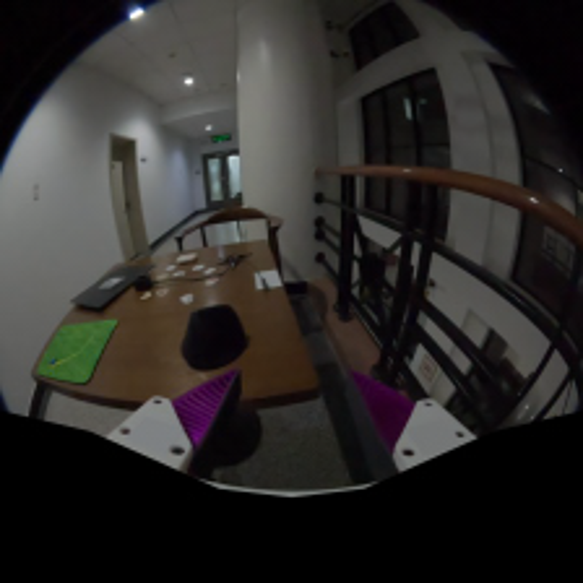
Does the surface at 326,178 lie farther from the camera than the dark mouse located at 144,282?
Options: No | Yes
Yes

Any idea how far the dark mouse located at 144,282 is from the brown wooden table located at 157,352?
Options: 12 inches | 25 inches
12 inches

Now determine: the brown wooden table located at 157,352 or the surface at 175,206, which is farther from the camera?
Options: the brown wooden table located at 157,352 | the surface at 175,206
the surface at 175,206

